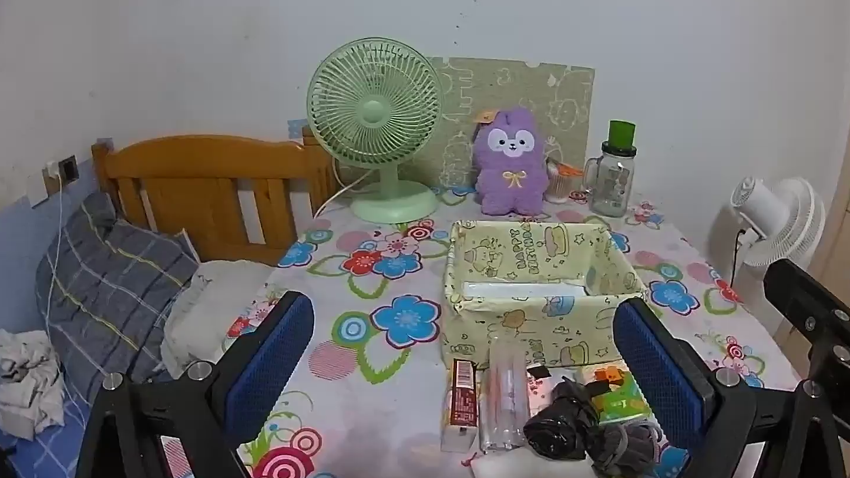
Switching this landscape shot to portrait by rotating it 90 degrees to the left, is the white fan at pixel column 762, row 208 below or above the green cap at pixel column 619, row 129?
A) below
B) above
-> B)
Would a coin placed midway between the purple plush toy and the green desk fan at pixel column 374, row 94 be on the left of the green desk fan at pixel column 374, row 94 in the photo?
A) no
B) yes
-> A)
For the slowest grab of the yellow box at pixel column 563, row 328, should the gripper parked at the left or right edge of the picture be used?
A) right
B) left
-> B)
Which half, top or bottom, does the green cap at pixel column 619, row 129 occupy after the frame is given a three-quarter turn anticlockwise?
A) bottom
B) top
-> A)
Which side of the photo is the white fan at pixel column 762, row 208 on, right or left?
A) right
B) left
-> A)
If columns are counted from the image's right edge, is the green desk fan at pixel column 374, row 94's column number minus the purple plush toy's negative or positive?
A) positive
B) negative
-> A)
